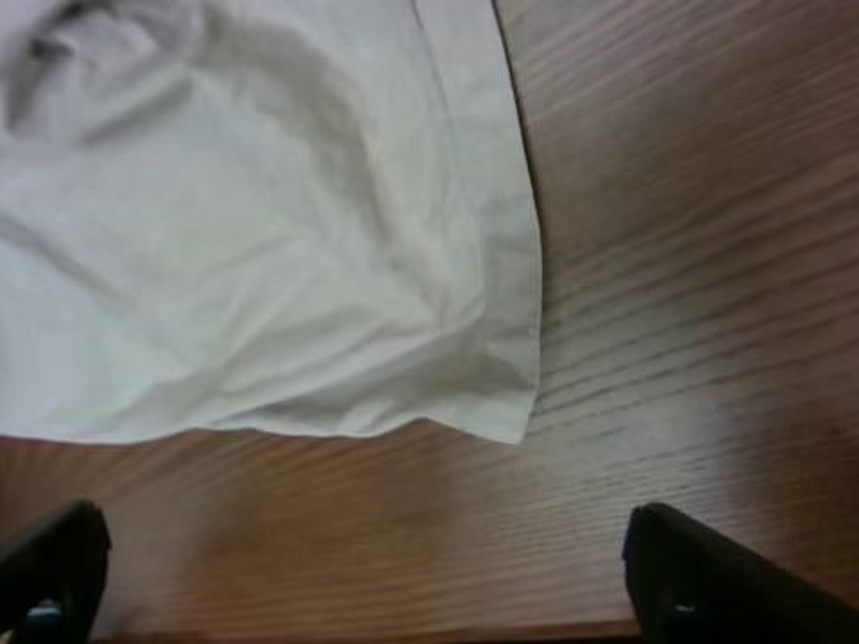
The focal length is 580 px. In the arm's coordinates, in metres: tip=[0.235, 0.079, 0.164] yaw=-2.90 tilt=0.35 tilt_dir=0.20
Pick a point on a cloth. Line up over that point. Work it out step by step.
Cloth: at (169, 222)
Spot straight below the gripper: (509, 245)
Offset right in the image ≈ -0.178 m
Offset up in the image ≈ -0.007 m, after correcting for the viewing angle (in raw pixels, the point is above the landing spot)
Image right, in the arm's axes = (cos(yaw), sin(yaw)) = (cos(-2.90), sin(-2.90)) = (-0.971, -0.239)
Image up, in the arm's axes = (-sin(yaw), cos(yaw)) = (0.239, -0.971)
Move = offset right * image right + offset up * image up = -0.178 * (-0.971, -0.239) + (-0.007) * (0.239, -0.971) = (0.171, 0.049) m
Target = tip + move = (0.235, 0.079) + (0.171, 0.049) = (0.406, 0.128) m
Distance to move = sqrt(0.171^2 + 0.049^2) = 0.178 m
Lined up before moving (within 0.02 m)? 0.178 >= 0.02, so no
